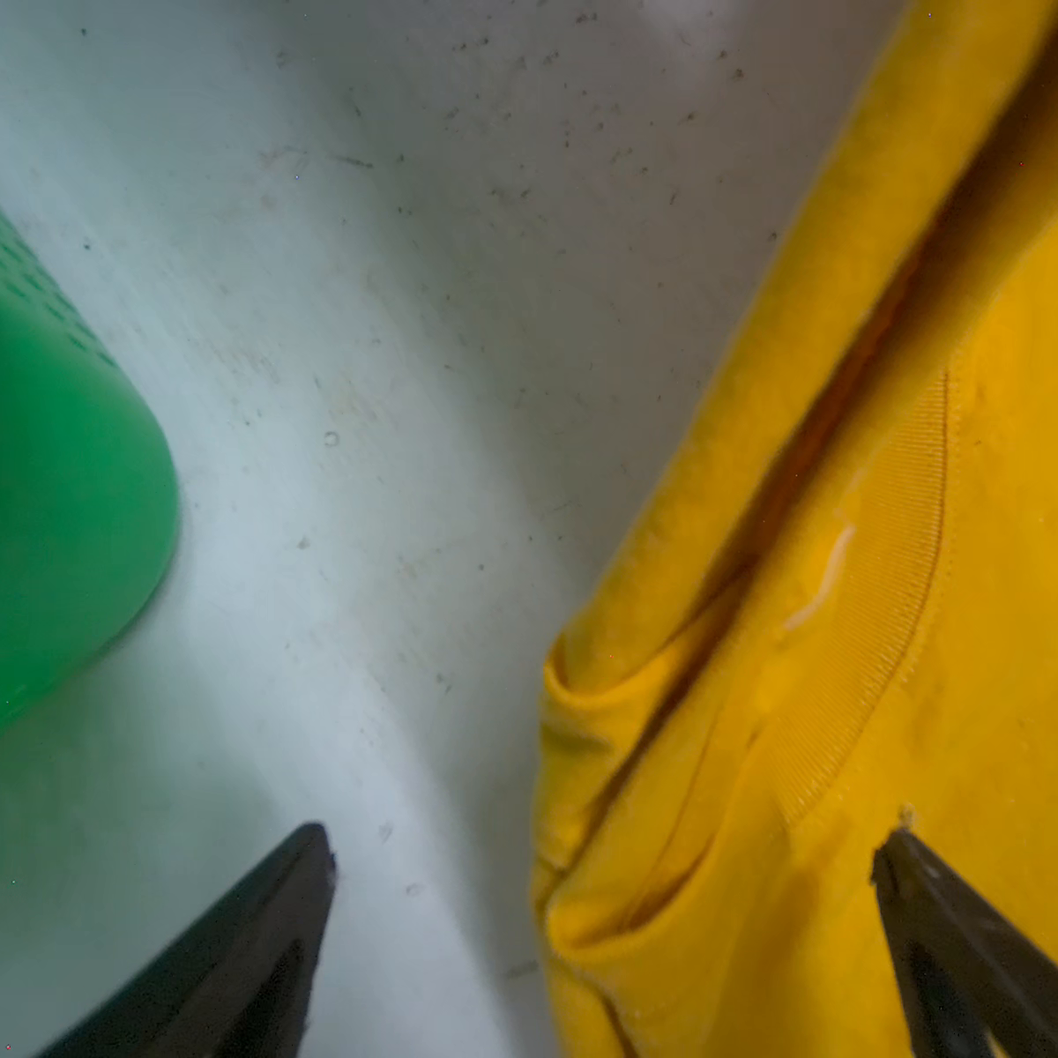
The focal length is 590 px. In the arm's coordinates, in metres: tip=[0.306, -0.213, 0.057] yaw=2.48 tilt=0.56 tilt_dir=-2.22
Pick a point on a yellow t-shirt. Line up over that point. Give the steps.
Yellow t-shirt: pixel (1035, 578)
Going straight down, the gripper lands at: (615, 766)
Offset right in the picture: about 0.097 m
Offset up in the picture: about 0.040 m
Picture right, in the arm's axes = (cos(yaw), sin(yaw)) = (cos(2.48), sin(2.48)) = (-0.789, 0.614)
Picture up, in the arm's axes = (-sin(yaw), cos(yaw)) = (-0.614, -0.789)
Move = offset right * picture right + offset up * picture up = 0.097 * (-0.789, 0.614) + 0.040 * (-0.614, -0.789) = (-0.101, 0.028) m
New position = tip + move = (0.306, -0.213) + (-0.101, 0.028) = (0.205, -0.185) m
Distance to move = sqrt((-0.101)^2 + 0.028^2) = 0.105 m
Lined up to begin with (within 0.02 m)? 0.105 >= 0.02, so no
